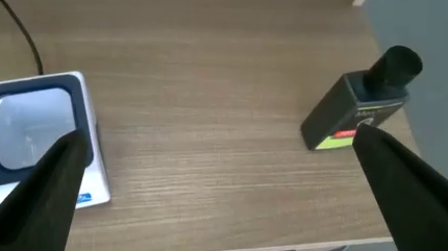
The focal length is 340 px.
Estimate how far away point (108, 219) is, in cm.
32.9
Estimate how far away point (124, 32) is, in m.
0.433
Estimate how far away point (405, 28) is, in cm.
142.6
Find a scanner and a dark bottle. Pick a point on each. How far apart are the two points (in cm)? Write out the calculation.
Scanner: pixel (31, 134), depth ≈ 29.3 cm
Dark bottle: pixel (361, 109), depth ≈ 31.0 cm
Difference in the image plane ≈ 29.3 cm
Depth difference = 31.0 - 29.3 = 1.7 cm
Straight-line distance = √(difference in the image plane² + depth difference²) = √(29.3² + 1.7²) = 29.3 cm
